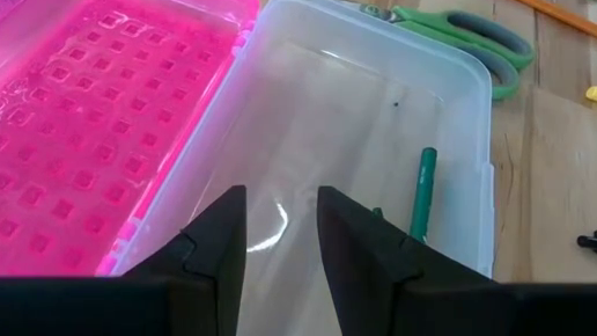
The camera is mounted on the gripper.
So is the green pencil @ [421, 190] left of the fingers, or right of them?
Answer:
For the green pencil @ [421, 190], it's right.
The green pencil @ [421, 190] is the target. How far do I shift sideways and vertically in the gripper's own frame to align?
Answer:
Shift 3.2 inches right and 1.5 inches down.
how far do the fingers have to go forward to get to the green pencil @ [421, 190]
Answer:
That'd be 3.3 inches.
